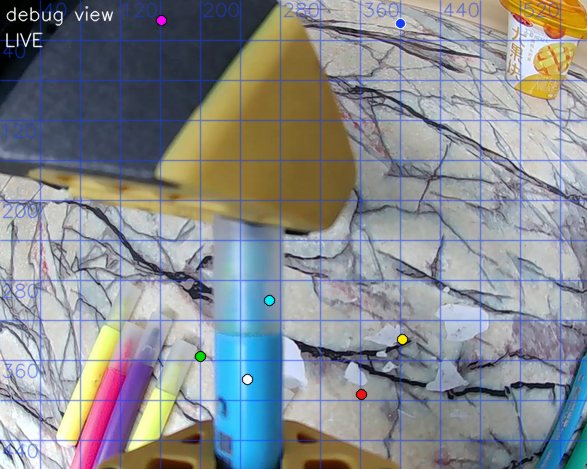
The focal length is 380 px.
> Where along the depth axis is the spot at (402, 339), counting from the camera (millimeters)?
The camera's distance to the spot at (402, 339) comes out to 213mm.
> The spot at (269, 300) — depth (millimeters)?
In camera coordinates, the spot at (269, 300) has a depth of 75mm.
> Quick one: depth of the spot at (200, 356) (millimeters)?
The range from the camera to the spot at (200, 356) is 225mm.
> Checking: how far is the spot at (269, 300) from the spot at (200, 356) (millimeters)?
The Euclidean distance from the spot at (269, 300) to the spot at (200, 356) measures 172mm.
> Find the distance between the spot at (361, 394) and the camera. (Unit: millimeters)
The distance between the lens and the spot at (361, 394) is 200mm.
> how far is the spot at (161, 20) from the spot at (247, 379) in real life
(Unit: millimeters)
The Euclidean distance from the spot at (247, 379) to the spot at (161, 20) measures 65mm.
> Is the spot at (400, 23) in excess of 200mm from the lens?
yep
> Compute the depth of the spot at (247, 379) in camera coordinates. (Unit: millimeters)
In this image, the depth of the spot at (247, 379) is roughly 70mm.
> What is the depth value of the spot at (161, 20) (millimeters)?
The camera is separated from the spot at (161, 20) by 43mm.
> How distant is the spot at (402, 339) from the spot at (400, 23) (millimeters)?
The distance of the spot at (400, 23) from the spot at (402, 339) is about 364mm.
